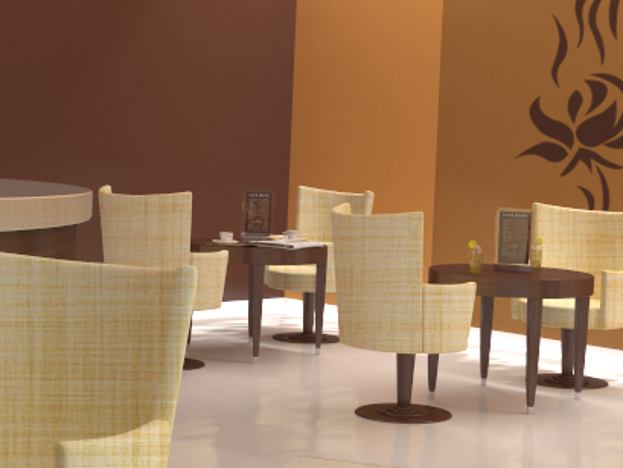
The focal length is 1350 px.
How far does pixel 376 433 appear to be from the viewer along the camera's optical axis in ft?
20.3

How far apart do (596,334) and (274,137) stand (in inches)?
125

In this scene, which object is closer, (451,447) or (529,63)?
(451,447)

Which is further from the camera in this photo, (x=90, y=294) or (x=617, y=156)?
(x=617, y=156)

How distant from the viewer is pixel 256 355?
8.06 meters

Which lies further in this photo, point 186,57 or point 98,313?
point 186,57

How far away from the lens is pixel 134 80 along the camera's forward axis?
9486 millimetres

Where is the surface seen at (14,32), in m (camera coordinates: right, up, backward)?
(-1.88, 1.28, -8.68)

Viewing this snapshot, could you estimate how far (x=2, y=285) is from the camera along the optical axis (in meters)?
3.38

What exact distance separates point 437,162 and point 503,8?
1.19 meters

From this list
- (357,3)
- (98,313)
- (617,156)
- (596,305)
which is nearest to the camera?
(98,313)

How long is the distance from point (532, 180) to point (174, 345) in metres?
6.16

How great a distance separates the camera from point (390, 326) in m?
6.31

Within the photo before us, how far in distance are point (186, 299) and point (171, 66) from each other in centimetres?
685

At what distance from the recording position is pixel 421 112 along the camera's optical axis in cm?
961

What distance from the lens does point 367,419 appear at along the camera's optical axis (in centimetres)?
650

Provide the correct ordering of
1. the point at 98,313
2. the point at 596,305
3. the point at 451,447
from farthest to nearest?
1. the point at 596,305
2. the point at 451,447
3. the point at 98,313

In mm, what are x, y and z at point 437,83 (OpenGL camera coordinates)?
(894, 1067, -9484)

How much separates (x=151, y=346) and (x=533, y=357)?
3.85m

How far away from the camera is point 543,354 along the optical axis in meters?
8.82

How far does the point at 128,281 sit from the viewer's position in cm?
330

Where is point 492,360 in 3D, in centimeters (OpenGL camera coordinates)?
(114, -79, -848)

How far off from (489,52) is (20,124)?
10.3 ft
